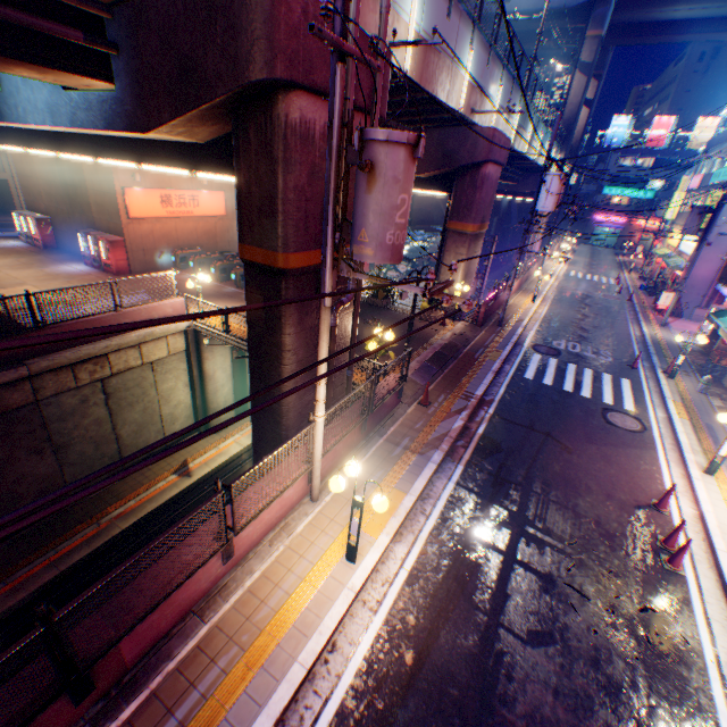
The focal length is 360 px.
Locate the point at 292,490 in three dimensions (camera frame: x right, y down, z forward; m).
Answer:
(-1.51, 2.69, 7.72)

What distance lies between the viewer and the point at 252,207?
24.5 feet

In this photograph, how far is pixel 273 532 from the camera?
7430mm

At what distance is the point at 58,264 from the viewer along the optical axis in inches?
869

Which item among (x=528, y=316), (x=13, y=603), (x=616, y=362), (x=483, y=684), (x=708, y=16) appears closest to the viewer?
(x=483, y=684)

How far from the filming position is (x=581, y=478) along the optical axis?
401 inches

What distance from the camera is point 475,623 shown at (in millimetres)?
6508

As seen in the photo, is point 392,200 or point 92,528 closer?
point 392,200

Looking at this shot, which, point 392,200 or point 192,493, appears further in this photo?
point 192,493

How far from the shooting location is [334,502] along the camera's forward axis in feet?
27.3

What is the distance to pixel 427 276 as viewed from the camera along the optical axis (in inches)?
180

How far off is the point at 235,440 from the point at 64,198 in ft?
62.6

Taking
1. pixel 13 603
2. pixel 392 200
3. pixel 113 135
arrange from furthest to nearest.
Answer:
pixel 13 603 → pixel 113 135 → pixel 392 200

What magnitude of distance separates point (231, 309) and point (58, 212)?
3022 centimetres

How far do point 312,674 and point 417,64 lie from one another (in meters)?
14.7

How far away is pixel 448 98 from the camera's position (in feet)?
43.1

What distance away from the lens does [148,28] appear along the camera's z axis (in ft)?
21.6

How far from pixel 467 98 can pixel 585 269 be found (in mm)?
35349

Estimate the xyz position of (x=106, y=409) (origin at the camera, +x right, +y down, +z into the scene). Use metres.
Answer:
(-10.28, 1.84, 14.52)

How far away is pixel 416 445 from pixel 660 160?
78.3 metres

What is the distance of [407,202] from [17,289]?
21.7 m

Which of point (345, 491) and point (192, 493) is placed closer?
point (345, 491)

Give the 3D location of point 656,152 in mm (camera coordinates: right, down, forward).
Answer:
(48382, -34854, 60125)
